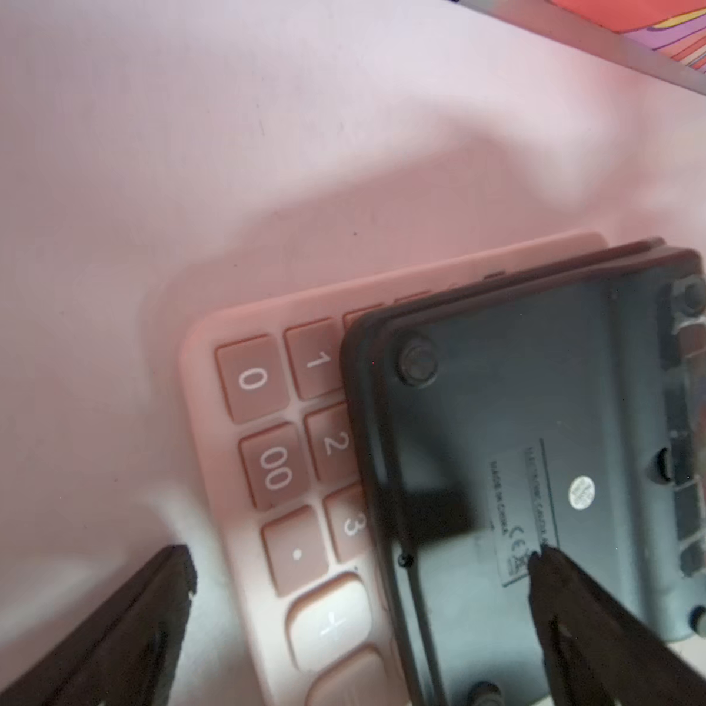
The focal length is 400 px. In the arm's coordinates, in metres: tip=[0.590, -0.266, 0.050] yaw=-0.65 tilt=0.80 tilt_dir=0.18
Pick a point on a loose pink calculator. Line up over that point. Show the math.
Loose pink calculator: pixel (267, 428)
Going straight down, the gripper lands at: (334, 555)
Offset right in the image ≈ -0.019 m
Offset up in the image ≈ 0.031 m
Image right, in the arm's axes = (cos(yaw), sin(yaw)) = (cos(-0.65), sin(-0.65)) = (0.796, -0.605)
Image up, in the arm's axes = (-sin(yaw), cos(yaw)) = (0.605, 0.796)
Move = offset right × image right + offset up × image up = -0.019 × (0.796, -0.605) + 0.031 × (0.605, 0.796) = (0.004, 0.036) m
Target = tip + move = (0.590, -0.266) + (0.004, 0.036) = (0.594, -0.230) m
Length of the move = √(0.004² + 0.036²) = 0.036 m
Lined up before moving (within 0.02 m)? 0.036 ≥ 0.02, so no
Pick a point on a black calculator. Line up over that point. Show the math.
Black calculator: pixel (524, 428)
Going straight down, the gripper lands at: (334, 555)
Offset right in the image ≈ 0.040 m
Offset up in the image ≈ 0.030 m
Image right, in the arm's axes = (cos(yaw), sin(yaw)) = (cos(-0.65), sin(-0.65)) = (0.796, -0.605)
Image up, in the arm's axes = (-sin(yaw), cos(yaw)) = (0.605, 0.796)
Move = offset right × image right + offset up × image up = 0.040 × (0.796, -0.605) + 0.030 × (0.605, 0.796) = (0.050, 0.000) m
Target = tip + move = (0.590, -0.266) + (0.050, 0.000) = (0.640, -0.266) m
Length of the move = √(0.050² + 0.000²) = 0.050 m
Lined up before moving (within 0.02 m)? 0.050 ≥ 0.02, so no
